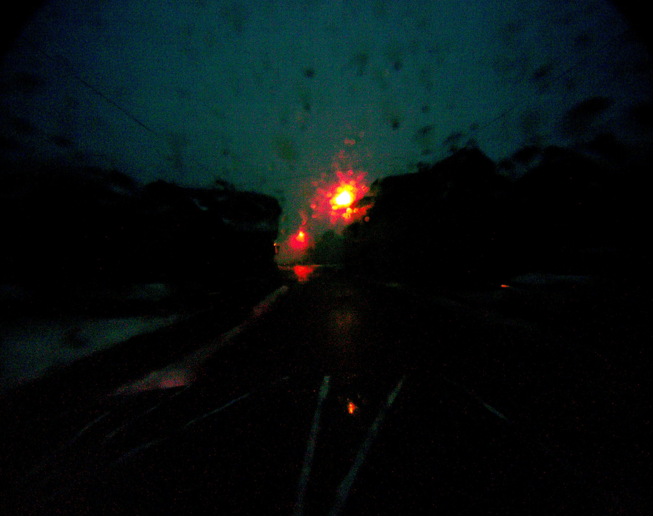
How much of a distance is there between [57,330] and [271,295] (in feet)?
21.2

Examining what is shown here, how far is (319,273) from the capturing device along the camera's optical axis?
26.9 m

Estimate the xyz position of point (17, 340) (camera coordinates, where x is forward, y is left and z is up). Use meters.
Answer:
(4.35, 5.90, -1.50)

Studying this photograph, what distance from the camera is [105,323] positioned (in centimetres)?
538

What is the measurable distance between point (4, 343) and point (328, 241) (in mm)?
67680

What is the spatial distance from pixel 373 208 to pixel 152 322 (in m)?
25.4

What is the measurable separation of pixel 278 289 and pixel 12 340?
9206mm

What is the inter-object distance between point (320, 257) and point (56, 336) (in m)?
66.5

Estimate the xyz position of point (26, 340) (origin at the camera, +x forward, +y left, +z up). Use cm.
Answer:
(430, 564, -150)

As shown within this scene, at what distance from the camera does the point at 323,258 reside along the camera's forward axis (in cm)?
7140

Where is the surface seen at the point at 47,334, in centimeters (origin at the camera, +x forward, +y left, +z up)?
(462, 566, -150)

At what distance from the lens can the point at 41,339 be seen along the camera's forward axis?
4.41m

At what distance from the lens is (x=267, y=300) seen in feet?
30.2

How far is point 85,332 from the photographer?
484cm

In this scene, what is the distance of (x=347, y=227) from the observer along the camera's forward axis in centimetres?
3200

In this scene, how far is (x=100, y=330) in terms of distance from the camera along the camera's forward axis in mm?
4980

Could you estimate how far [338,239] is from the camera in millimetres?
72832
